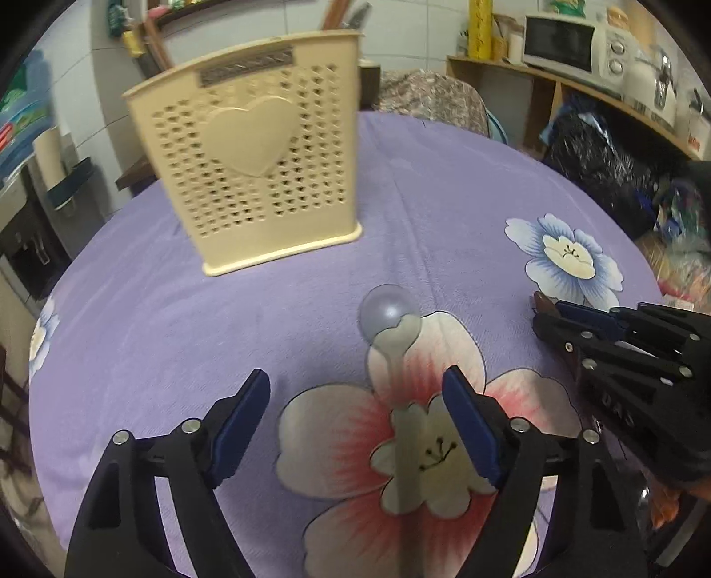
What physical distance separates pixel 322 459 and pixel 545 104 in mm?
1221

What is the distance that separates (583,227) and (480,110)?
677mm

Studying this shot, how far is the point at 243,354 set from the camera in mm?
150

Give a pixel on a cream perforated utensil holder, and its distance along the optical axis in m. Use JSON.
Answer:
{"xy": [257, 178], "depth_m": 0.150}

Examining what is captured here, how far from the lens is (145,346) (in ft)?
0.498

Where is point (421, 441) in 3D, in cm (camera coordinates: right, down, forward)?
(3.1, 6.8, 11.5)

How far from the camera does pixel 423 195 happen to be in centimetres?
25.4

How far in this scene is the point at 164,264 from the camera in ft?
0.678

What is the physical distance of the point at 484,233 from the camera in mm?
214

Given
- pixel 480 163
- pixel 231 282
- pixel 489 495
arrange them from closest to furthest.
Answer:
pixel 489 495 < pixel 231 282 < pixel 480 163

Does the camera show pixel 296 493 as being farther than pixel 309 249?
No

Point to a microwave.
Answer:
(564,45)

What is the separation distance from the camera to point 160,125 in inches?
3.92

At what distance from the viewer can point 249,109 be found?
11.4 centimetres

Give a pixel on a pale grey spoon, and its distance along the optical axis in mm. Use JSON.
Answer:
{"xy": [391, 329], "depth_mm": 148}

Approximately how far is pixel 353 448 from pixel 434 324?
0.279 feet

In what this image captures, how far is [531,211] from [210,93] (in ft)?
0.988

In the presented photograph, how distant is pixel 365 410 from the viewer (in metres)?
0.127

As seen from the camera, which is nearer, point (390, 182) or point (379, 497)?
point (379, 497)

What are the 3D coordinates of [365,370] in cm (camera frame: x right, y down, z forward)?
(0.5, 3.8, 14.2)
